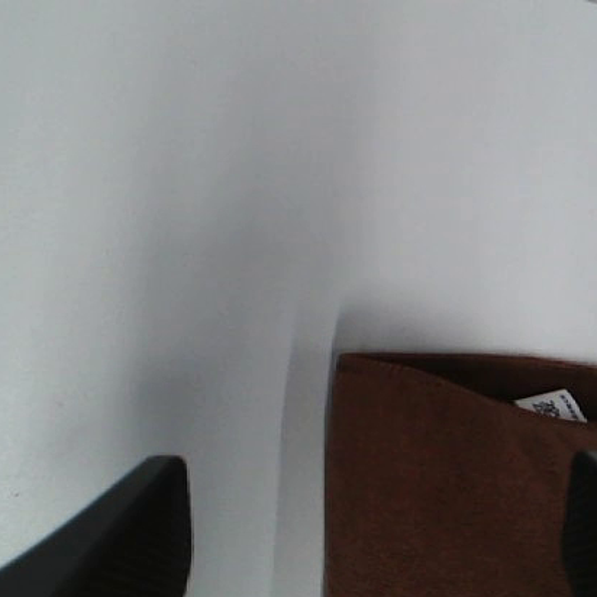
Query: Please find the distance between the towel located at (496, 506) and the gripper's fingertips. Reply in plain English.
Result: Close to 13.4 centimetres.
